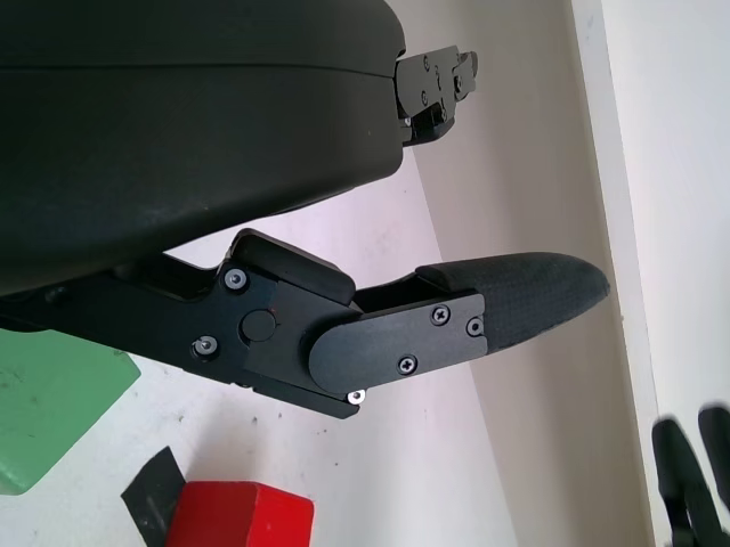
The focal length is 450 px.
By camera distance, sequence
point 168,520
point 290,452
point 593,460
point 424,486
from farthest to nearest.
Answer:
point 593,460, point 424,486, point 290,452, point 168,520

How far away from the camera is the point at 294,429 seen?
308 millimetres

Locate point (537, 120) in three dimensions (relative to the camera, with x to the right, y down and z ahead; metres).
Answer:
(0.218, -0.188, 0.561)

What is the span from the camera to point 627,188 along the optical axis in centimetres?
56.3

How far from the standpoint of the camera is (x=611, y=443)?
2.337 ft

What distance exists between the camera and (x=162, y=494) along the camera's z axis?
0.681 feet

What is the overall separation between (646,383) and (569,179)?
1.085ft

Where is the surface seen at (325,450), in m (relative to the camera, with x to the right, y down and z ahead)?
(-0.030, 0.138, 0.338)

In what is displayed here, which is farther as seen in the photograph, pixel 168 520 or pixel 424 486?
pixel 424 486

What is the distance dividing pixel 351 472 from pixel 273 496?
17.7cm

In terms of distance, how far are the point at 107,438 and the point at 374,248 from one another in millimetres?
330

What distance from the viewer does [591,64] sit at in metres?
0.519

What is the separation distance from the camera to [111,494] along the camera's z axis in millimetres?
185

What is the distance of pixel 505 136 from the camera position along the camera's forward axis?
1.899 feet

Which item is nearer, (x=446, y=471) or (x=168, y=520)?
(x=168, y=520)

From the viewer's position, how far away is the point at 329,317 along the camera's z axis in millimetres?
80

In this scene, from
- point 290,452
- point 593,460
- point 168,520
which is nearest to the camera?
point 168,520

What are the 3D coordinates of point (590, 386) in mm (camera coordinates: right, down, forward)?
(347, 181, 683)

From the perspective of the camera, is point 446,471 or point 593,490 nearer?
point 446,471

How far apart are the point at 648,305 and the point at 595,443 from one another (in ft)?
0.843

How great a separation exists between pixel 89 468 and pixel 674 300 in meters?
0.682

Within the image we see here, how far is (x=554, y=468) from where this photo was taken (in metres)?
0.758

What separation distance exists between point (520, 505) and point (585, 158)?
61.3 centimetres
